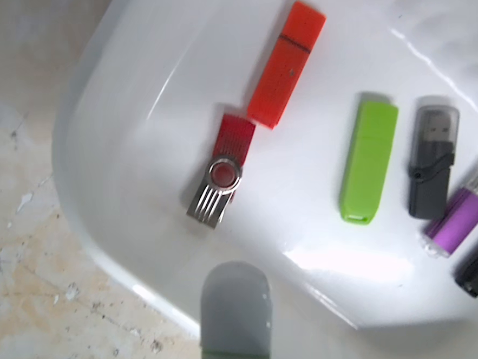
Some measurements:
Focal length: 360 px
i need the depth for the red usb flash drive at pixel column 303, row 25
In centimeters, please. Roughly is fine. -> 17 cm
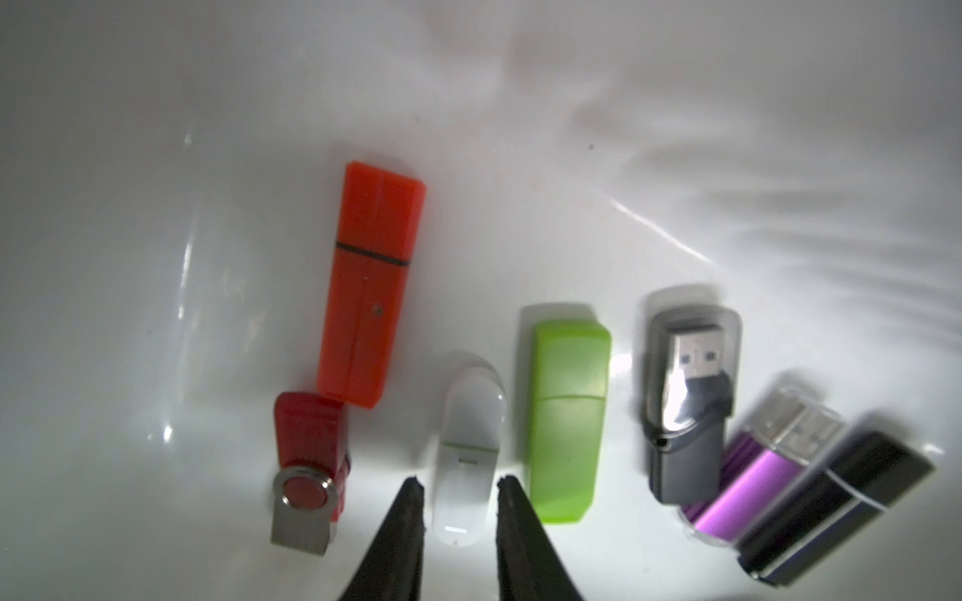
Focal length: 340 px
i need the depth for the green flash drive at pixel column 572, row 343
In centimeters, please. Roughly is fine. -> 8 cm
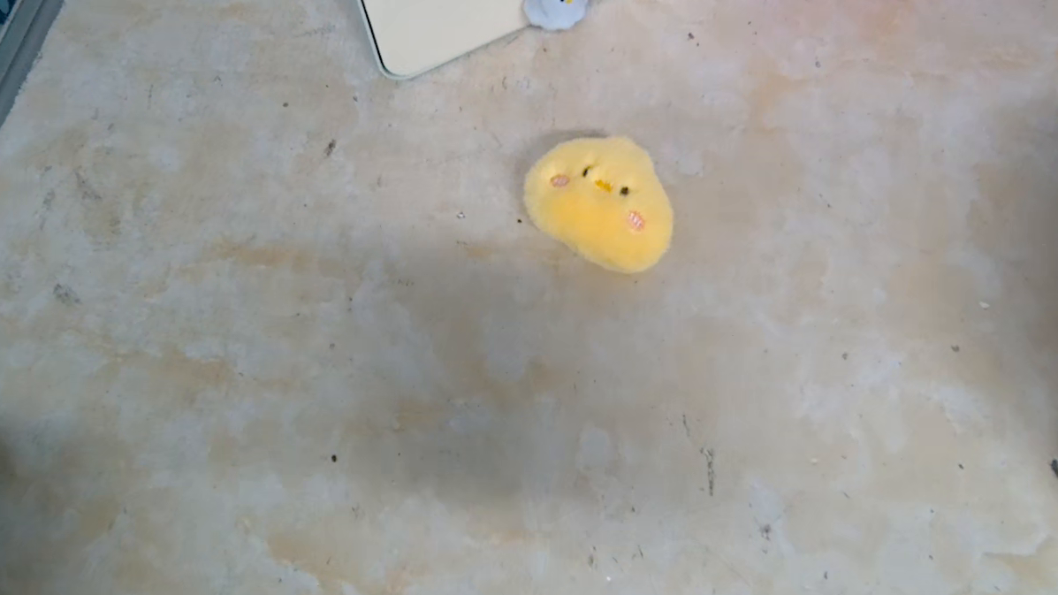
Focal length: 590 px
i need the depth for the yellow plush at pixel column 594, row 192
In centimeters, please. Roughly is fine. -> 24 cm
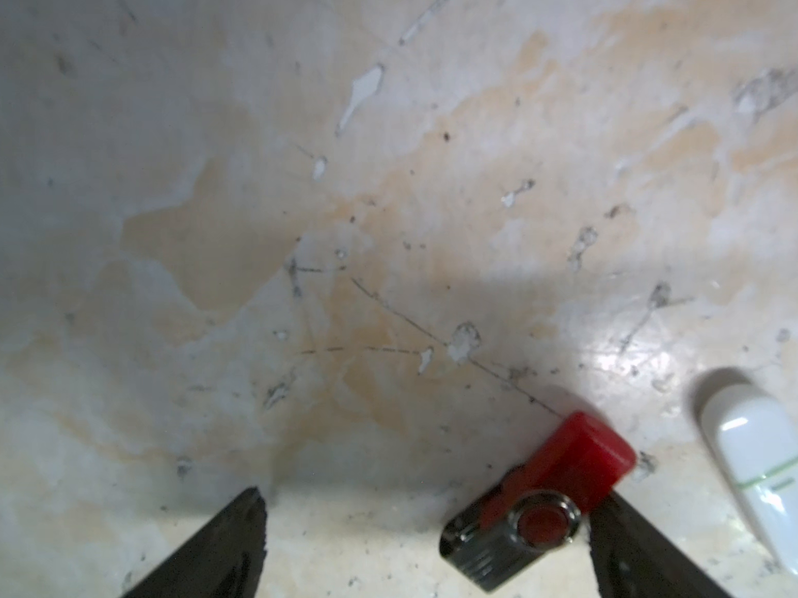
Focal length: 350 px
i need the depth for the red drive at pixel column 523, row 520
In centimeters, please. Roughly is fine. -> 8 cm
